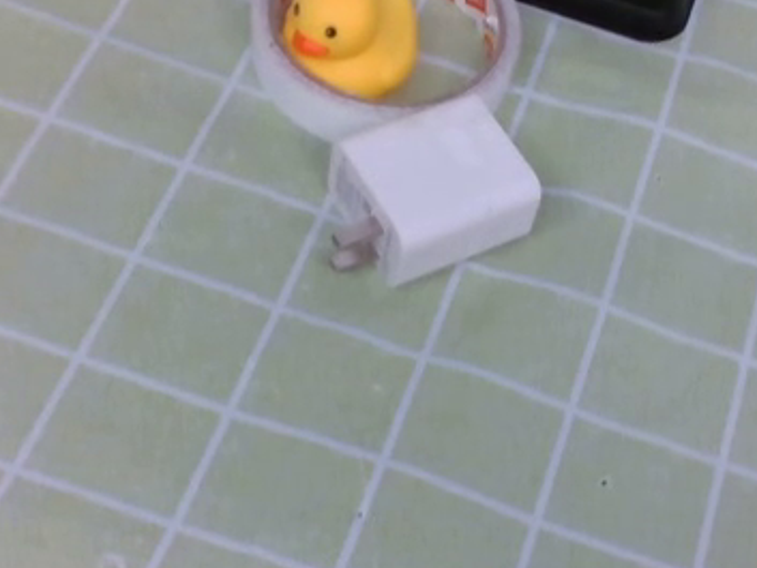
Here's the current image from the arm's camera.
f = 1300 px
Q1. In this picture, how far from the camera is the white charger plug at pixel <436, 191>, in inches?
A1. 15.7 in

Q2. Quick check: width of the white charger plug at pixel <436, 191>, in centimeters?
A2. 6.3 cm

